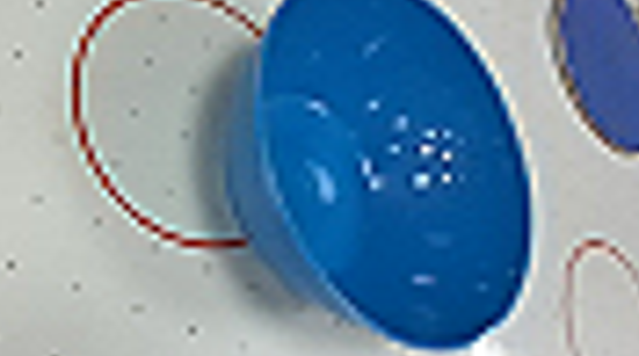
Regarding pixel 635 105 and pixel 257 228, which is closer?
pixel 257 228

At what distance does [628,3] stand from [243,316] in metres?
0.531

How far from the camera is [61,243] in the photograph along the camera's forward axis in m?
0.235

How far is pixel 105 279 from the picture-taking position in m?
0.244

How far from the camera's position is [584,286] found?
486 millimetres

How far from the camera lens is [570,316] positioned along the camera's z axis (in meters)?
0.464

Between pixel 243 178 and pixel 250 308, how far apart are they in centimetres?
7.3

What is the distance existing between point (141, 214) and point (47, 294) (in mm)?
50

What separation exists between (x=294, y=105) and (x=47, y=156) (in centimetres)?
13.1

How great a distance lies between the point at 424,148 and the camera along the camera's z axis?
34.6 centimetres

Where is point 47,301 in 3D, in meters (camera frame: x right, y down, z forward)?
(-0.097, 0.044, 0.227)

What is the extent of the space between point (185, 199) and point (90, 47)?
0.248ft

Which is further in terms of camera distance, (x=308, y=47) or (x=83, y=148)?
(x=308, y=47)

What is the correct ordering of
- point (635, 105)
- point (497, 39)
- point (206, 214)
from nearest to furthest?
1. point (206, 214)
2. point (497, 39)
3. point (635, 105)

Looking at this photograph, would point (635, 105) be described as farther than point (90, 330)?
Yes

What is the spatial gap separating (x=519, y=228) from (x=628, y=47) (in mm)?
375

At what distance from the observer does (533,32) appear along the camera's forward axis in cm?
54.2

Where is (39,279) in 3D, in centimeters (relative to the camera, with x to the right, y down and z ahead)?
(-10.0, 3.7, 22.7)

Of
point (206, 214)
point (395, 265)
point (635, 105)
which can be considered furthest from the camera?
point (635, 105)

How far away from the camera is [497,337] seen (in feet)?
1.322

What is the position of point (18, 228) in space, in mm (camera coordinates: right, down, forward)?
(-108, 19, 225)

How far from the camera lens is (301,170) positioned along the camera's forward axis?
327mm

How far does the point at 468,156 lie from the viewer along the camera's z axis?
34.2cm
